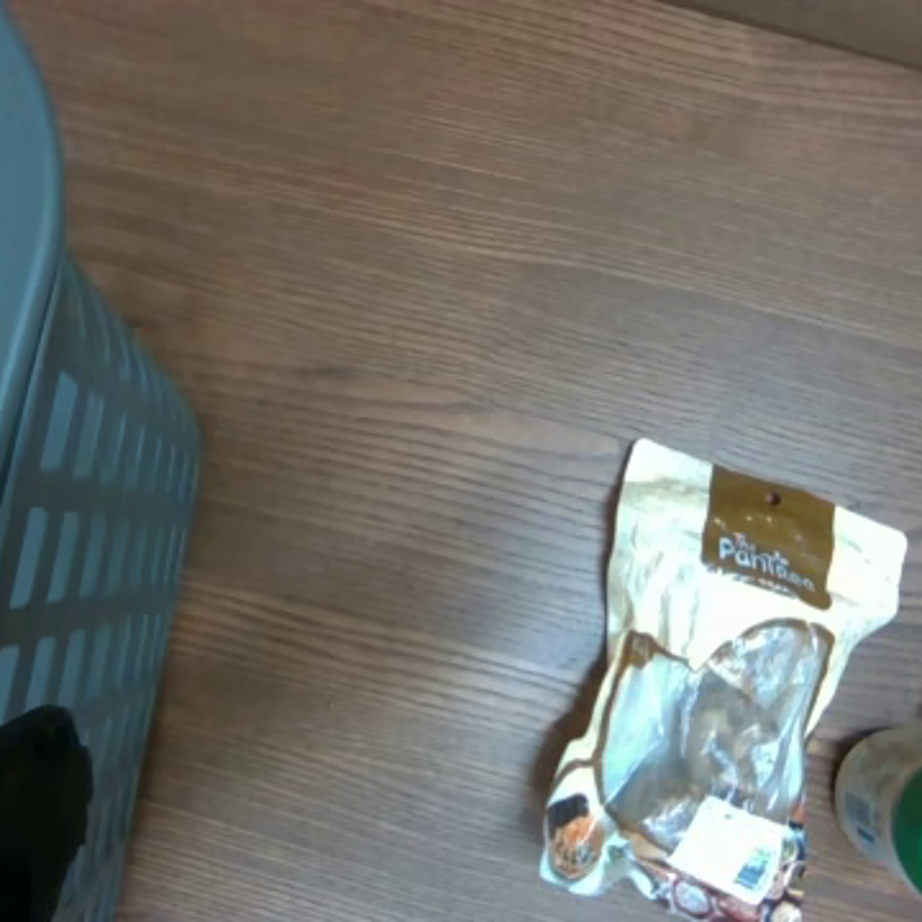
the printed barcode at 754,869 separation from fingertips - 13.9 inches
